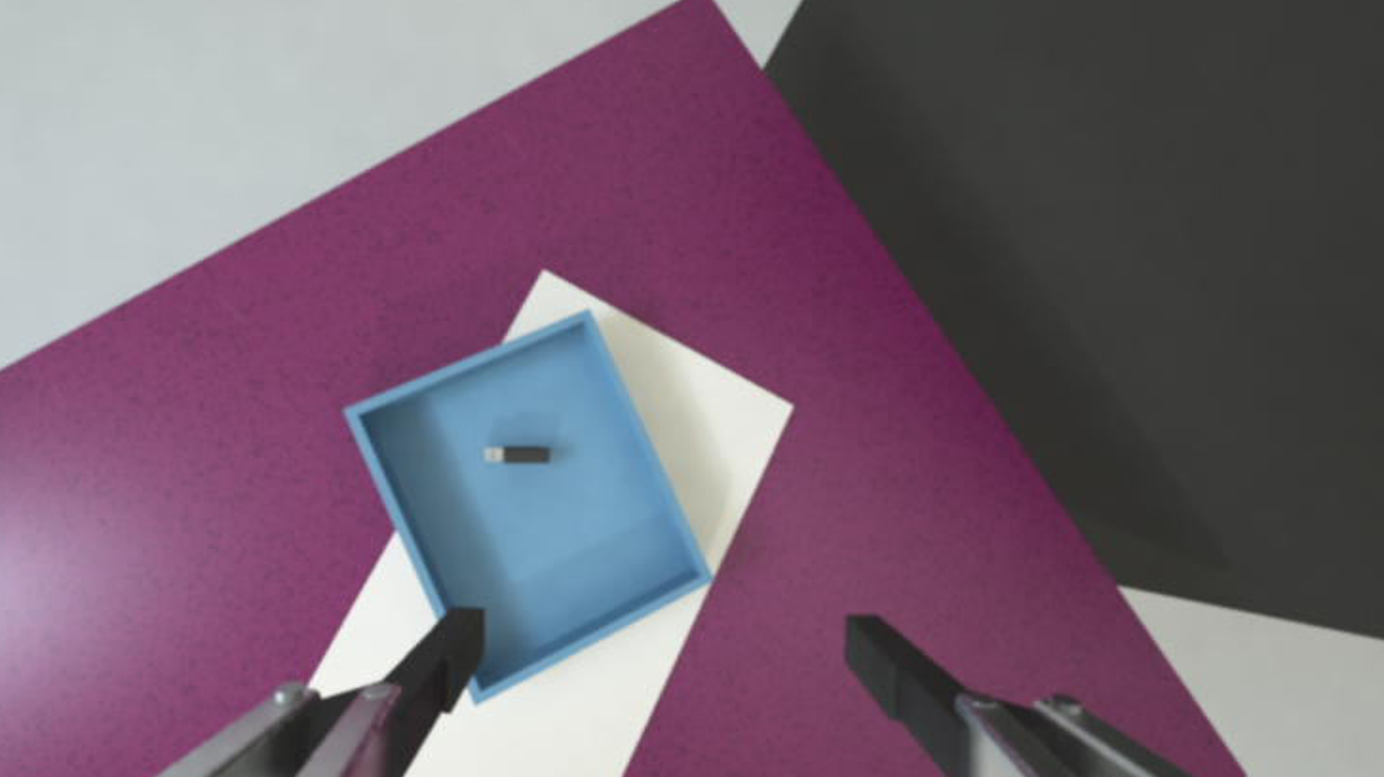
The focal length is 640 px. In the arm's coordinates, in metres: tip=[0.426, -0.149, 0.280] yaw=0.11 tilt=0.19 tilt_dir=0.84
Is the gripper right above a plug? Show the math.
Plug: at (518, 454)
Going straight down, the gripper lands at: (585, 530)
Gap right in the image ≈ -0.047 m
Gap up in the image ≈ 0.049 m
Image right, in the arm's axes = (cos(yaw), sin(yaw)) = (cos(0.11), sin(0.11)) = (0.994, 0.110)
Image up, in the arm's axes = (-sin(yaw), cos(yaw)) = (-0.110, 0.994)
Move = gap right × image right + gap up × image up = -0.047 × (0.994, 0.110) + 0.049 × (-0.110, 0.994) = (-0.052, 0.044) m
Goal = tip + move = (0.426, -0.149) + (-0.052, 0.044) = (0.374, -0.105) m
Length of the move = √((-0.052)² + 0.044²) = 0.068 m
Lined up (within 0.02 m)? 0.068 ≥ 0.02, so no
